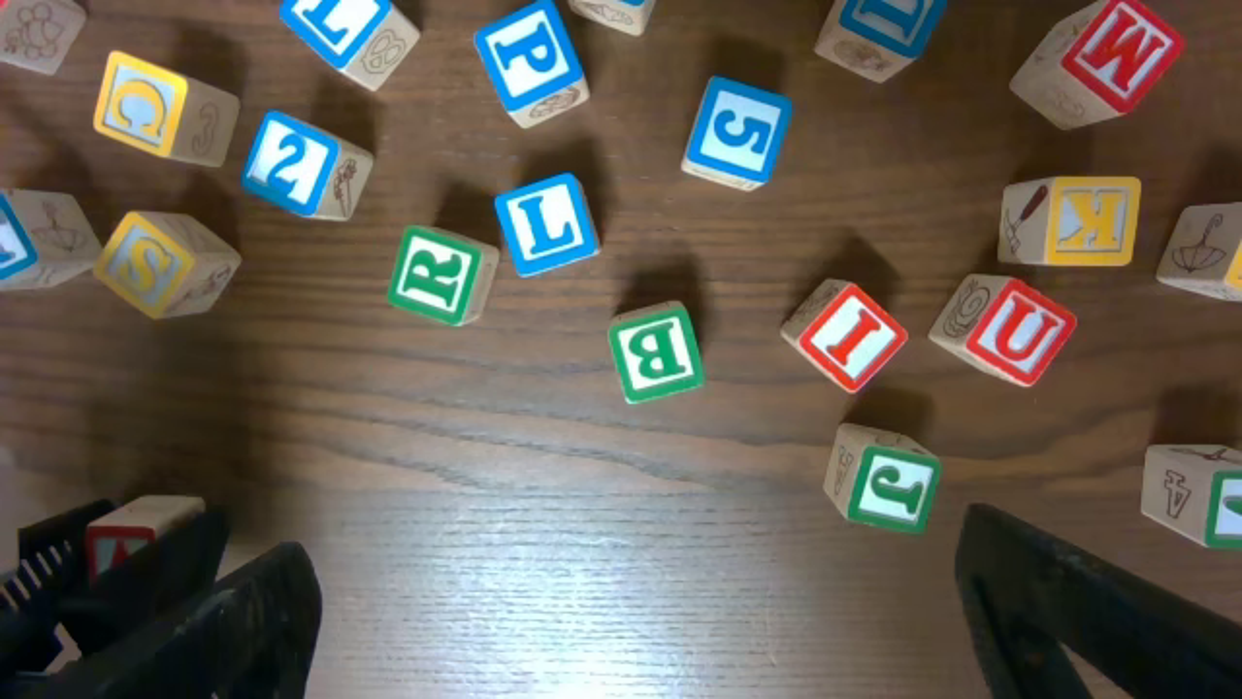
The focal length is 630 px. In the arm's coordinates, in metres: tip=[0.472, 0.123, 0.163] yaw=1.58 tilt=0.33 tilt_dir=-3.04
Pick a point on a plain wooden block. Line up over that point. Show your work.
Plain wooden block: at (49, 243)
Where the gripper would land: (628, 403)
Offset right in the image ≈ -0.221 m
Offset up in the image ≈ 0.058 m
Image right, in the arm's axes = (cos(yaw), sin(yaw)) = (cos(1.58), sin(1.58)) = (-0.009, 1.000)
Image up, in the arm's axes = (-sin(yaw), cos(yaw)) = (-1.000, -0.009)
Move = offset right · image right + offset up · image up = -0.221 · (-0.009, 1.000) + 0.058 · (-1.000, -0.009) = (-0.056, -0.222) m
Goal = tip + move = (0.472, 0.123) + (-0.056, -0.222) = (0.416, -0.099) m
Distance to move = √((-0.056)² + (-0.222)²) = 0.229 m
Lined up before the move (within 0.02 m)? 0.229 ≥ 0.02, so no
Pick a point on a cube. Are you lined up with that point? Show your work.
Cube: at (162, 113)
Where the gripper would land: (628, 403)
Offset right in the image ≈ -0.167 m
Offset up in the image ≈ 0.104 m
Image right, in the arm's axes = (cos(yaw), sin(yaw)) = (cos(1.58), sin(1.58)) = (-0.009, 1.000)
Image up, in the arm's axes = (-sin(yaw), cos(yaw)) = (-1.000, -0.009)
Move = offset right · image right + offset up · image up = -0.167 · (-0.009, 1.000) + 0.104 · (-1.000, -0.009) = (-0.102, -0.168) m
Goal = tip + move = (0.472, 0.123) + (-0.102, -0.168) = (0.370, -0.045) m
Distance to move = √((-0.102)² + (-0.168)²) = 0.197 m
Lined up (within 0.02 m)? 0.197 ≥ 0.02, so no
